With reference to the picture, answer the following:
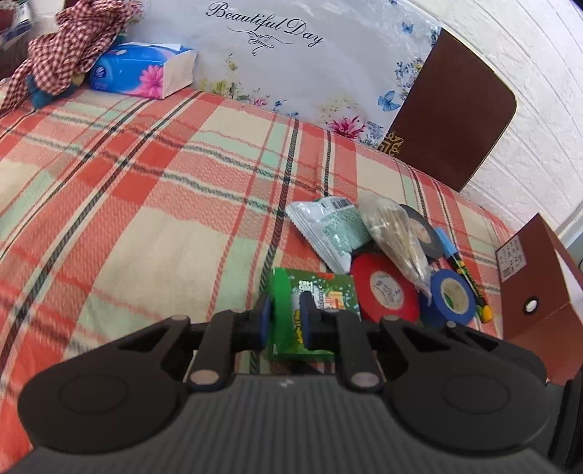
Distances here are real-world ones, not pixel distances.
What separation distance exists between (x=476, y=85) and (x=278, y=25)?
32.5 centimetres

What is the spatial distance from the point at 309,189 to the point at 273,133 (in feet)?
0.32

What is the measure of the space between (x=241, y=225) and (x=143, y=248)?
78 mm

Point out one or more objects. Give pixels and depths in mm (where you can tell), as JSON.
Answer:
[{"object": "brown cardboard box", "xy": [535, 284]}, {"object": "plaid bedspread", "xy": [146, 204], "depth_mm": 193}, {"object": "brown headboard", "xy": [454, 113], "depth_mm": 352}, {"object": "tissue pack", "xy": [143, 68], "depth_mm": 261}, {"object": "pale green sachet", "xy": [327, 228], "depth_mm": 207}, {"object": "blue tape roll", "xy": [450, 299], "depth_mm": 198}]

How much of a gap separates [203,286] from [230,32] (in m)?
0.35

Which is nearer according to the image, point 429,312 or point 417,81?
point 429,312

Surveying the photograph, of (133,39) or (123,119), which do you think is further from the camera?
(133,39)

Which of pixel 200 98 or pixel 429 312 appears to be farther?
pixel 200 98

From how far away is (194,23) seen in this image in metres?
0.29

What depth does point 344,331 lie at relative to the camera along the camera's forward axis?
0.09 meters

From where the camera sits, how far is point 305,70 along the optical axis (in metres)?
0.34

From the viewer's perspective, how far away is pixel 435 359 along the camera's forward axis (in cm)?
6.0

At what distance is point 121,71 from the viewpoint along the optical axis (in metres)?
0.26

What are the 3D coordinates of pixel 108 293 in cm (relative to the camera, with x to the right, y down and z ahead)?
(-10.8, 3.6, 14.1)

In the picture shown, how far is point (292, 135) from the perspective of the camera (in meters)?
0.33

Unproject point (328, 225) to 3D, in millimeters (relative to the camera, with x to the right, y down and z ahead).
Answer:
(35, -8, 207)

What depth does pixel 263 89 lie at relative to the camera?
0.37 metres

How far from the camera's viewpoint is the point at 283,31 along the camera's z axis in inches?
11.83
